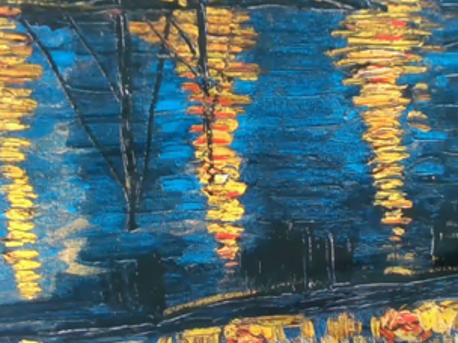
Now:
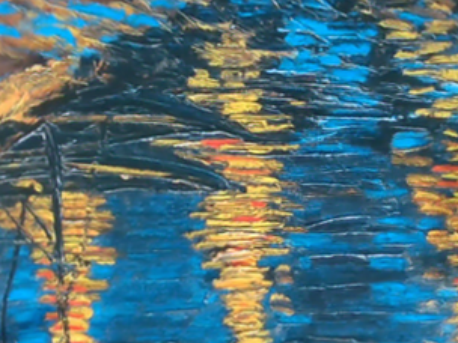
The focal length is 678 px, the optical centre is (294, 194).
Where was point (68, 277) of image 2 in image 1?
[213, 91]
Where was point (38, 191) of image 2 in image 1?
[182, 6]
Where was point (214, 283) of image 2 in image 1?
[354, 100]
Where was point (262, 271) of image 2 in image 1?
[401, 89]
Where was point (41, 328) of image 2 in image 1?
[184, 141]
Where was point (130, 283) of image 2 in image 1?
[272, 99]
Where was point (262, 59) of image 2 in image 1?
out of view
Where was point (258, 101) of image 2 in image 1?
out of view
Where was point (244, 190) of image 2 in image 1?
[385, 9]
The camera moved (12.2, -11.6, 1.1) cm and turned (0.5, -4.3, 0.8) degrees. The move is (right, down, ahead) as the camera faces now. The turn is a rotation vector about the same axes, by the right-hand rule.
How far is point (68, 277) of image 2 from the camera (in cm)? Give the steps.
Match in image 1: (213, 91)
Lens distortion: small
With the camera's turn undone = (213, 91) rotated by (-0.5, 4.3, -0.8) degrees = (263, 98)
Parallax in x = 263 − 68 = 195 px
Pixels from centre = 263 − 294 = -31 px
Depth = (focal length × move right − pixels from centre × move ahead) / parallax = (678 × 12.2 − (-31) × 1.1) / 195 = (8271.6 − (-34.1)) / 195 = 8305.7 / 195 = 42.6 cm
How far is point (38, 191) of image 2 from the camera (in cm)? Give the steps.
Match in image 1: (182, 6)
Lens distortion: small
With the camera's turn undone = (182, 6) rotated by (-0.5, 4.3, -0.8) degrees = (231, 15)
Parallax in x = 231 − 38 = 193 px
Pixels from centre = 231 − 294 = -63 px
Depth = (focal length × move right − pixels from centre × move ahead) / parallax = (678 × 12.2 − (-63) × 1.1) / 193 = (8271.6 − (-69.3)) / 193 = 8340.9 / 193 = 43.2 cm
